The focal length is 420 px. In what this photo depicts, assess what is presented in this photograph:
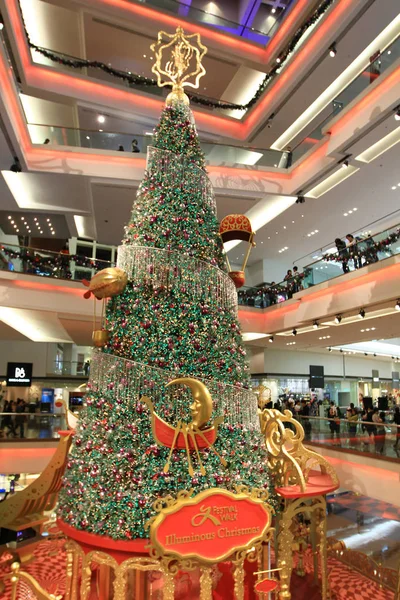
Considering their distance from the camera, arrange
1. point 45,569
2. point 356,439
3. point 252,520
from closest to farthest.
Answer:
1. point 252,520
2. point 45,569
3. point 356,439

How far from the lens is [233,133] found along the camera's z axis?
49.3 ft

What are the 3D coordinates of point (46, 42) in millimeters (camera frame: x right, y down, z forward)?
(-4870, -8169, 13320)

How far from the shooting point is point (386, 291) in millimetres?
9055

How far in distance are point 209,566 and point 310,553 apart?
3906mm

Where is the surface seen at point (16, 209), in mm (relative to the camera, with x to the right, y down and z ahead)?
(-5524, -2725, 12641)

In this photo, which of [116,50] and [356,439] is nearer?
[356,439]

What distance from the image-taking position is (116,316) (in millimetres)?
3268

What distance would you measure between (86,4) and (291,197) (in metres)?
7.72

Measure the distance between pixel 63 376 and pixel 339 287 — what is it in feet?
39.5

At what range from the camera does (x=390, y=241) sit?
9008 millimetres

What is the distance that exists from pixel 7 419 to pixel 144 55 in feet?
38.7

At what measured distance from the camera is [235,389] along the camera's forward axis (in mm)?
3145

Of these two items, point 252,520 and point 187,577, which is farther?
point 187,577

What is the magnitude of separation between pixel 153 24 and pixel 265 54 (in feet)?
11.9

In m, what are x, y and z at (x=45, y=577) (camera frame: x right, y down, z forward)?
(-1.79, 3.22, 4.87)

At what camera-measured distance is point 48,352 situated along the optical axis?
709 inches

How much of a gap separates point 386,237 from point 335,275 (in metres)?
1.86

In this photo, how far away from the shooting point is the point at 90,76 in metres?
13.4

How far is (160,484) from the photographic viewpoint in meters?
2.68

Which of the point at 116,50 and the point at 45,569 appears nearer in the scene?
the point at 45,569

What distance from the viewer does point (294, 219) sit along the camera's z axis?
13.9 metres

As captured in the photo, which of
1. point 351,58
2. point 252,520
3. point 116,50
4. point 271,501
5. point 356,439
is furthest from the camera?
point 116,50
